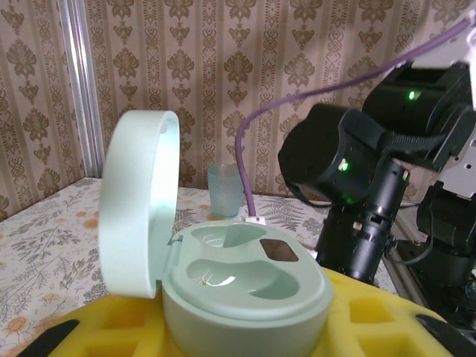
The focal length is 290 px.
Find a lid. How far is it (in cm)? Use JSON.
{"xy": [139, 189], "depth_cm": 6.3}
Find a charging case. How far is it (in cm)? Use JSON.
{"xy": [250, 308], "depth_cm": 6.2}
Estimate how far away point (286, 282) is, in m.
0.073
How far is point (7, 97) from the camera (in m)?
0.561
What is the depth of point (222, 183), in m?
0.564
